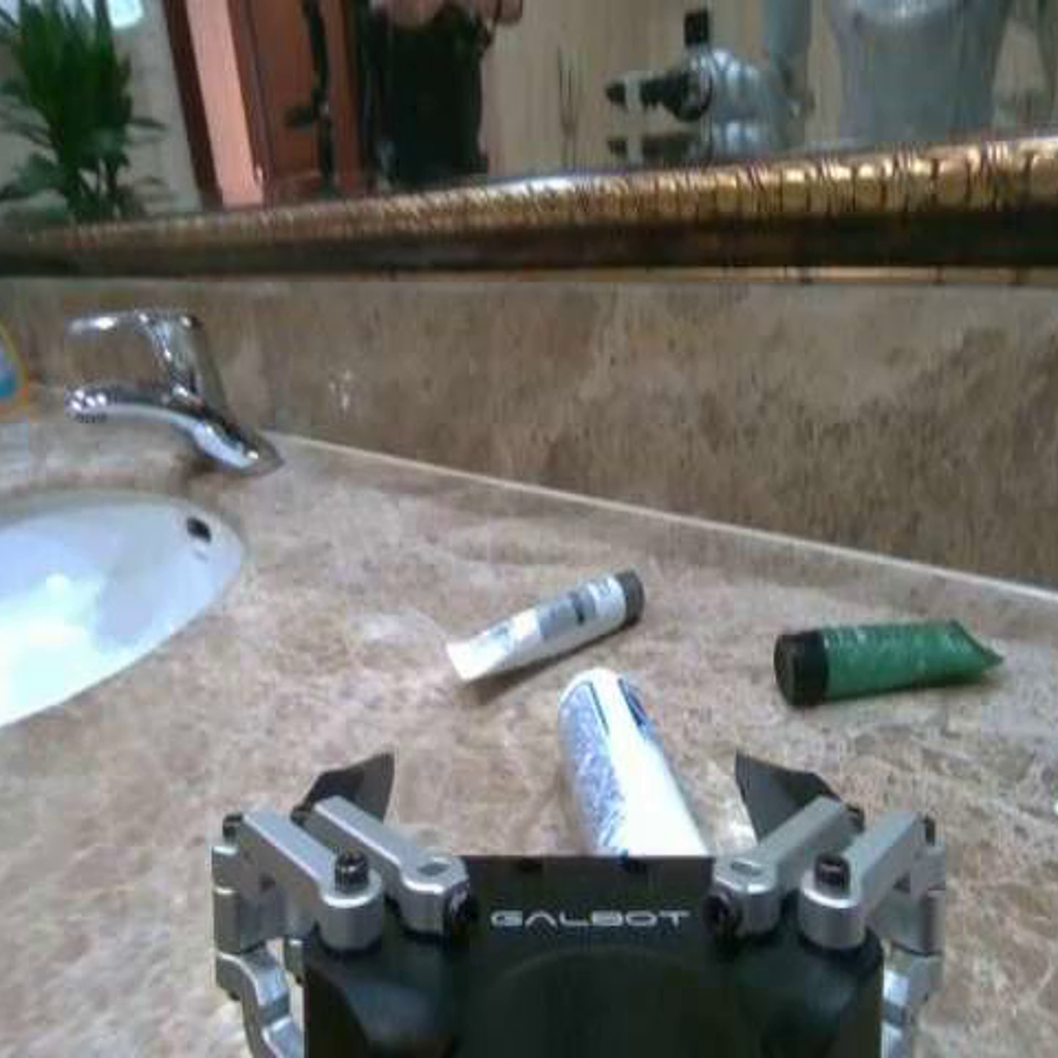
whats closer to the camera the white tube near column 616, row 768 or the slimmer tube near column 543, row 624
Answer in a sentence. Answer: That would be the white tube.
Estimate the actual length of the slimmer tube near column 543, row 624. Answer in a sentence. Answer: It comes to about 11.2 cm.
